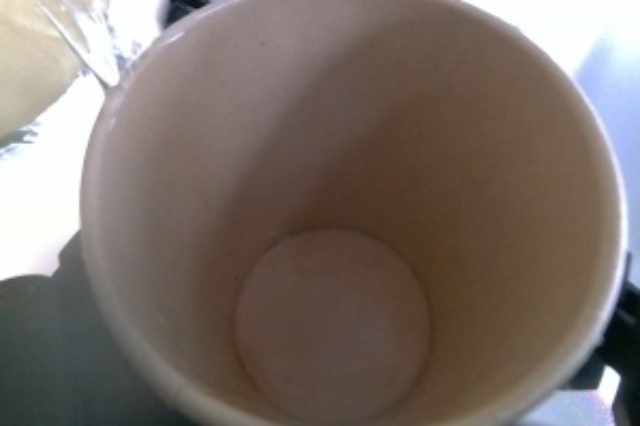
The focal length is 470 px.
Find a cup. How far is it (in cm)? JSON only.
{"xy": [360, 202], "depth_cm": 15.7}
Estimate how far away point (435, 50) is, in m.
0.096
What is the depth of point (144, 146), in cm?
8.6
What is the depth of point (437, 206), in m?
0.128
